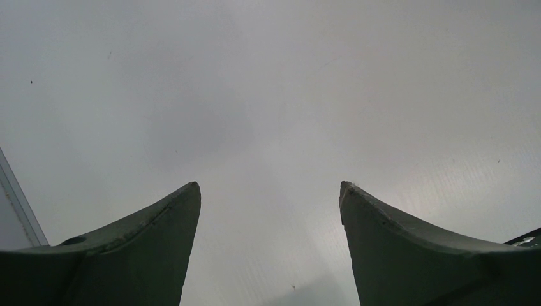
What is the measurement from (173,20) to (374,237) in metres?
0.297

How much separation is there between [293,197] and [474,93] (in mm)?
219

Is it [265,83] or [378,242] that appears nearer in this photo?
[378,242]

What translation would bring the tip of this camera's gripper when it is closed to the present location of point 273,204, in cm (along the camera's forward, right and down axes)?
(14.8, 0.3, 3.7)

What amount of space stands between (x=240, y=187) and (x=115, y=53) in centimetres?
20.0

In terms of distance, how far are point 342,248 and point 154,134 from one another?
0.789 ft

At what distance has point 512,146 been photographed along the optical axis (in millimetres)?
285

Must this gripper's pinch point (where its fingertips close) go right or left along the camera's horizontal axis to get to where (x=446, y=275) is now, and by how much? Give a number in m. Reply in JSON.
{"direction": "right", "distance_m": 0.039}

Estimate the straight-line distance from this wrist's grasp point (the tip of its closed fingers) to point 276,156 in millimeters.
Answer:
146

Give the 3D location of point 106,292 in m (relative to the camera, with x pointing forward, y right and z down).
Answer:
(0.065, -0.040, 0.033)

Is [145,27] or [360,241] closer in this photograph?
[360,241]

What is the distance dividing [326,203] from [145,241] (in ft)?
0.764

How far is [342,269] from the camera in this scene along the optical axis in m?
0.297

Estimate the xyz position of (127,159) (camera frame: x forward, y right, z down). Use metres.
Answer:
(0.301, -0.159, 0.005)

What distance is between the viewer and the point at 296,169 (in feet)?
0.966

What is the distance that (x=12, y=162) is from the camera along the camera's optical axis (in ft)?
1.002

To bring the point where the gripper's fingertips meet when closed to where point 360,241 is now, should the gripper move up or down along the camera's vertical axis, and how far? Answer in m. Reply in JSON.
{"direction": "down", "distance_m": 0.019}

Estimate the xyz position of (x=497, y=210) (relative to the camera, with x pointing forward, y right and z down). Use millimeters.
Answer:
(289, 240, 59)

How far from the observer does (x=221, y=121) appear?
0.295 metres

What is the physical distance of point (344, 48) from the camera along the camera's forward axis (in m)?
0.287

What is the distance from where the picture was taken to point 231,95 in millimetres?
293

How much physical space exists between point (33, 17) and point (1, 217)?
8.90 inches

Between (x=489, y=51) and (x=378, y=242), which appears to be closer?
(x=378, y=242)

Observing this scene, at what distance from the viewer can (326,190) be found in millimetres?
294

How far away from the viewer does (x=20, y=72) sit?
0.301 metres
